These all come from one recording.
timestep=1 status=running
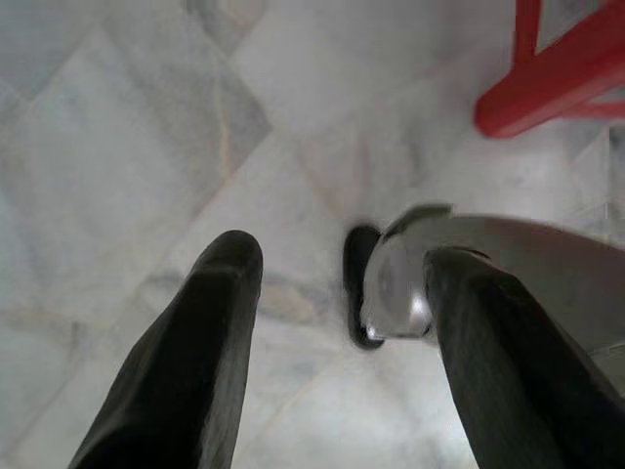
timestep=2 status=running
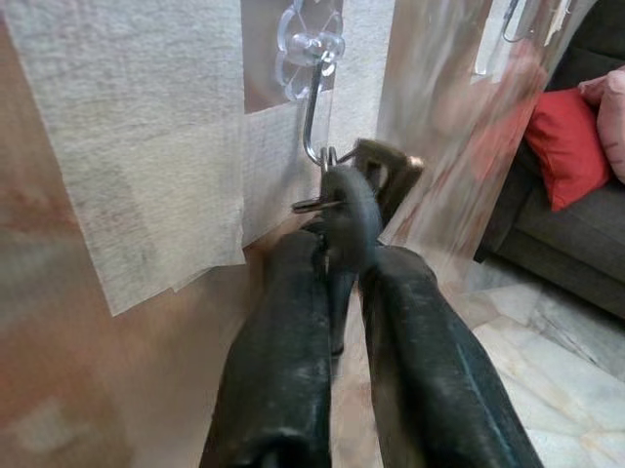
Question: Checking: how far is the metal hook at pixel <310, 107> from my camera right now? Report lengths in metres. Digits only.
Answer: 0.098

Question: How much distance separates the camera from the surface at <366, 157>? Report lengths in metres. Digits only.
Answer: 0.097

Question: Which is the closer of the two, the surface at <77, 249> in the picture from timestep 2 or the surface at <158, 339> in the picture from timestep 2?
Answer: surface at <77, 249> in the picture from timestep 2

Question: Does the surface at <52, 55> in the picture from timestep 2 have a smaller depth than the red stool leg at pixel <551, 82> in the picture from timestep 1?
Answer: yes

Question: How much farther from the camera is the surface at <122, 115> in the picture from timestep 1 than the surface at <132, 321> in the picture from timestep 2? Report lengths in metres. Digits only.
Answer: 0.562

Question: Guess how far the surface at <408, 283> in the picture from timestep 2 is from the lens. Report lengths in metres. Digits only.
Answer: 0.074

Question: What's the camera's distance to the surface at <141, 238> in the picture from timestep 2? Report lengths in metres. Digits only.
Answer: 0.075

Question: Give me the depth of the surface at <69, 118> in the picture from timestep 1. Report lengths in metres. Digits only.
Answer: 0.647

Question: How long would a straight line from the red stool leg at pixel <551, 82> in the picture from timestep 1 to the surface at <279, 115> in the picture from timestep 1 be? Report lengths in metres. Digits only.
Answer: 0.376

